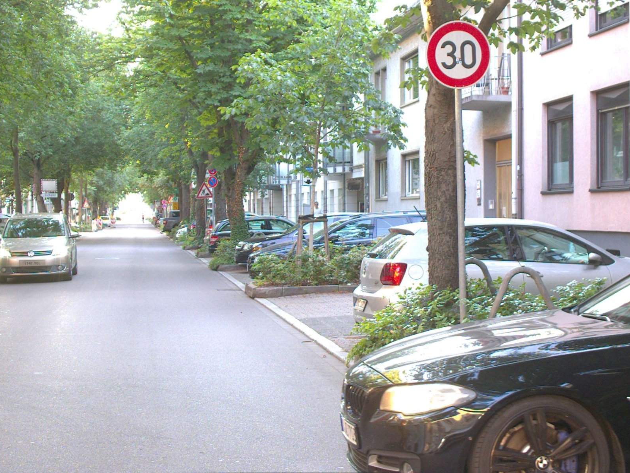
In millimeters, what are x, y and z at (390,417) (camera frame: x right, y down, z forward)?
(378, 899, 6774)

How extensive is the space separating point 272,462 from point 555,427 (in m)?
2.38

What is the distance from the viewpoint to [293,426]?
9960 mm

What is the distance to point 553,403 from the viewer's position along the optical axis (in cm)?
642

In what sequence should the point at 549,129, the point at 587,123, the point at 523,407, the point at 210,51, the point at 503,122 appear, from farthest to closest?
the point at 210,51
the point at 503,122
the point at 549,129
the point at 587,123
the point at 523,407

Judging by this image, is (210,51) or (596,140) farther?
(210,51)

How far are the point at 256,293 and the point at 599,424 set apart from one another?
20.5m

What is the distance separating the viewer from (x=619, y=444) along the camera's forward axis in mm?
6615

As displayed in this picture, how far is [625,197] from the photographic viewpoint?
25.1m

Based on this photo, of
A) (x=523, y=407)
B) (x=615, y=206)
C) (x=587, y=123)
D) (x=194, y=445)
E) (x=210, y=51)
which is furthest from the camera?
(x=210, y=51)

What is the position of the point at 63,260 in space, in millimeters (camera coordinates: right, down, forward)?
(-5905, 568, 31668)

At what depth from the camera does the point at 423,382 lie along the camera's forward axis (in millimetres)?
6719

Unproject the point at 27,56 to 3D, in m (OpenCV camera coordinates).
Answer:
(-7.88, -4.89, 36.88)

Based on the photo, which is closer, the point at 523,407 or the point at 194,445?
the point at 523,407

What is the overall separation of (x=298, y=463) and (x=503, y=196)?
2702 centimetres

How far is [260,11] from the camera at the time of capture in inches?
1449

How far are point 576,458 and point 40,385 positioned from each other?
671 centimetres

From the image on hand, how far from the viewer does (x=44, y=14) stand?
115 feet

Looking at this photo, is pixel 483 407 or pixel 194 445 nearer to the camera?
pixel 483 407

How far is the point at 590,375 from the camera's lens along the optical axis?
6.52 m

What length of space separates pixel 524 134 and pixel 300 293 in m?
9.12

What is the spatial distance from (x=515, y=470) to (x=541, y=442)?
0.61 feet

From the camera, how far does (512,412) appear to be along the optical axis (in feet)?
21.2
